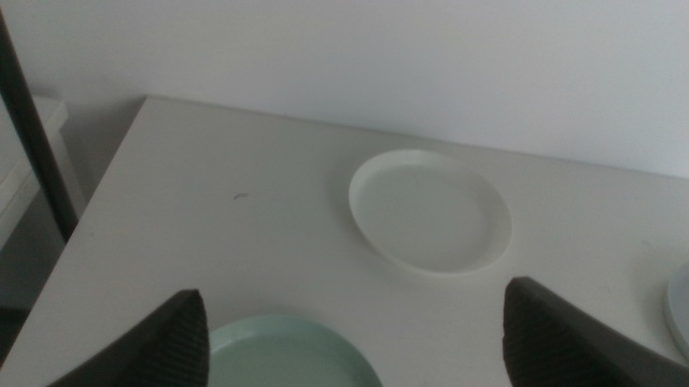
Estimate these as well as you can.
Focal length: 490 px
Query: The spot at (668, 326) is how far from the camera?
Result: Somewhere near 52.7 centimeters.
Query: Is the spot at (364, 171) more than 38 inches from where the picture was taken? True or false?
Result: false
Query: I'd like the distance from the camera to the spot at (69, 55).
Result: About 61.1 centimeters.
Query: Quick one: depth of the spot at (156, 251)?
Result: That's 49.1 centimeters.
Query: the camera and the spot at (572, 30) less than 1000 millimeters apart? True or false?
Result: true
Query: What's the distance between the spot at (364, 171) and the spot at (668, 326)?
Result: Roughly 37.4 centimeters.
